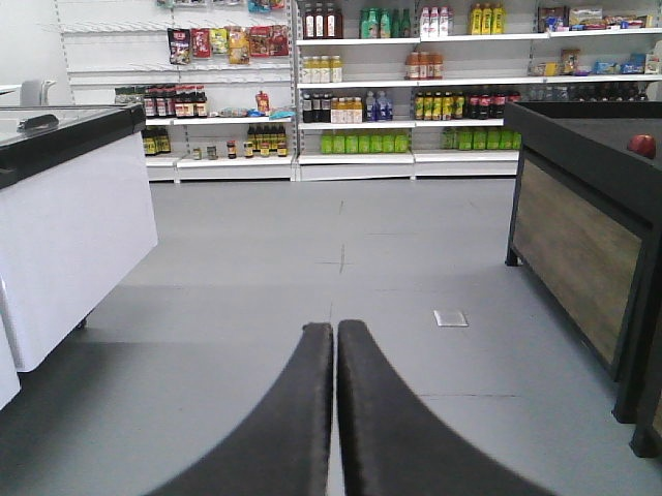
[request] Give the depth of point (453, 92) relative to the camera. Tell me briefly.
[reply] Around 4.03 metres.
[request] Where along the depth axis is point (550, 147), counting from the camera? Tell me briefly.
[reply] It's 1.73 metres away.
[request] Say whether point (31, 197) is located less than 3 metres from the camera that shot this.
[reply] Yes
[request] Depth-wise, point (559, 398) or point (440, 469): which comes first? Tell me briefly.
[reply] Pretty sure it's point (440, 469).
